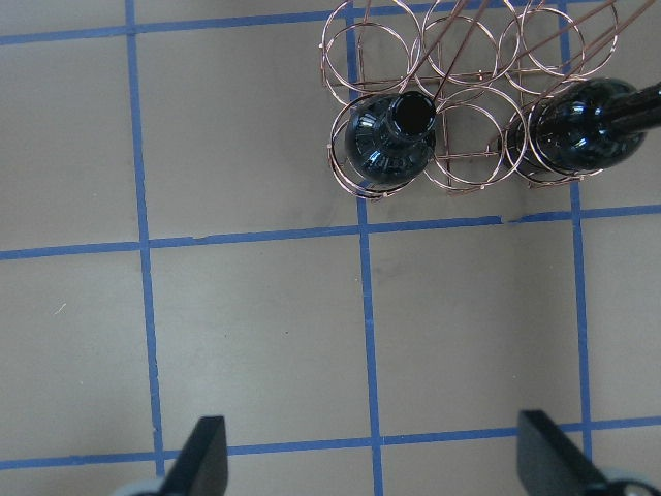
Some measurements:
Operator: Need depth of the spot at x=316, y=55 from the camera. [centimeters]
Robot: roughly 53.1 centimeters
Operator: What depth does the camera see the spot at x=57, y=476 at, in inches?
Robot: roughly 21.2 inches
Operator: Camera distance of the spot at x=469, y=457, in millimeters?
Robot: roughly 539 millimeters
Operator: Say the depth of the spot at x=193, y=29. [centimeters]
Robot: roughly 52.8 centimeters
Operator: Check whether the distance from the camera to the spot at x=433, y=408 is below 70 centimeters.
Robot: yes
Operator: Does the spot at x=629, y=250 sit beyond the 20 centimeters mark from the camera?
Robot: yes
